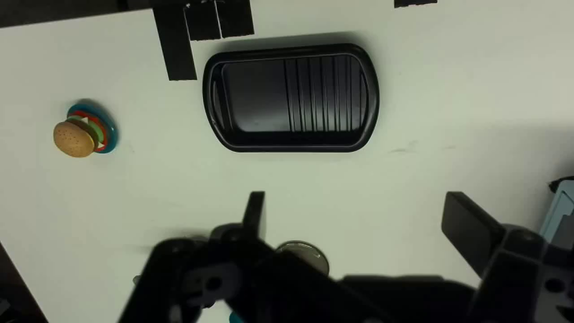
distance from camera to the spot at (527,63) in millimeters? Leave out the unit.
=> 408
distance from camera to the spot at (2,202) in millimeters? Leave out the unit.
=> 763
distance from camera to the spot at (489,281) in millimeters? Leave out the unit.
=> 86
distance from camera to the spot at (73,293) in millimeters? Leave out the unit.
=> 869
distance from camera to the spot at (183,149) in millimeters? Leave out the unit.
=> 583
distance from camera to the spot at (520,25) in millimeters? Leave out the unit.
=> 392
What depth would a depth sensor at the camera report for the spot at (117,14) in millimeters? Leave out the unit.
=> 497
Based on this photo, what's the distance between the spot at (73,293) and the spot at (183,149) in millimeters? Leave out the unit.
=> 603
